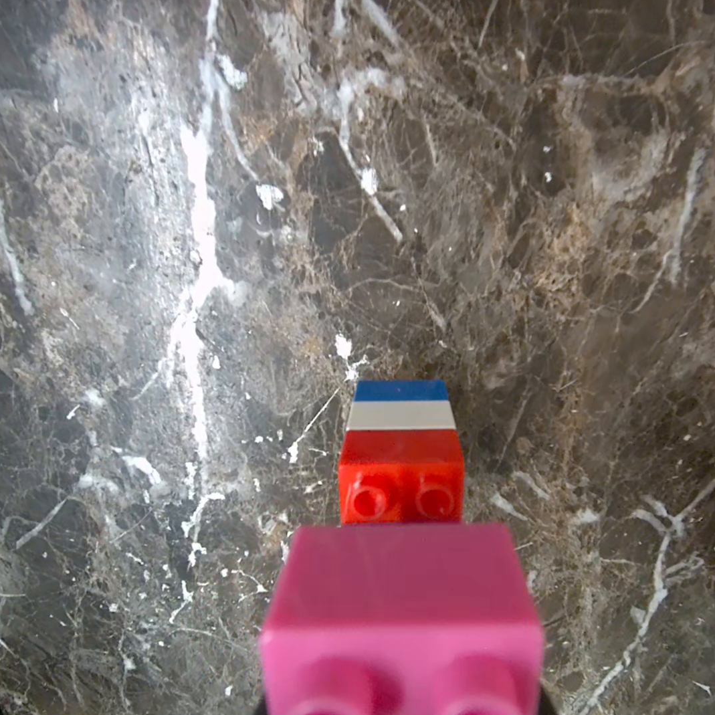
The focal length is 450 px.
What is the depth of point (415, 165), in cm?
17.4
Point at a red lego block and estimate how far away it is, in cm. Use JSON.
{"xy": [398, 469], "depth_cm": 11.1}
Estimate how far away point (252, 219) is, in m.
0.180
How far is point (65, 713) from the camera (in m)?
0.281
